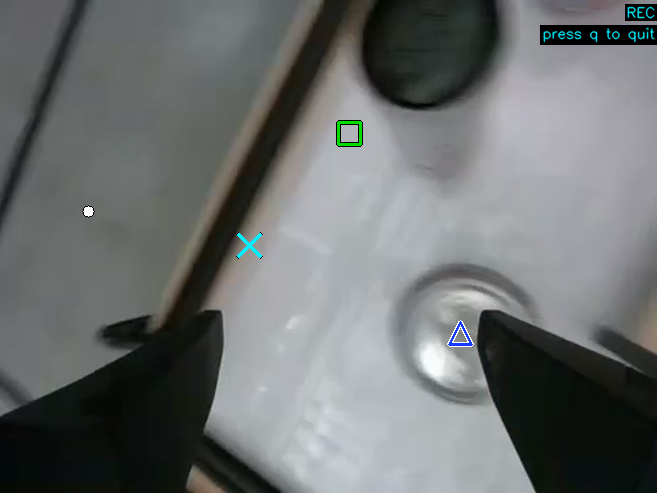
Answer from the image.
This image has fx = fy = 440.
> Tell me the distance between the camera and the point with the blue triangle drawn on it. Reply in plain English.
About 30.8 centimeters from the camera.
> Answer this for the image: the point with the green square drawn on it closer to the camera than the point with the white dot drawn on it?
yep
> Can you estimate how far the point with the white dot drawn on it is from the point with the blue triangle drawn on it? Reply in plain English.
Close to 143.0 centimeters.
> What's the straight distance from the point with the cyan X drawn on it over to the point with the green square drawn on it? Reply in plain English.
roughly 11.5 centimeters
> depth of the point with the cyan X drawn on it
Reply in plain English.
It's 34.9 centimeters away.
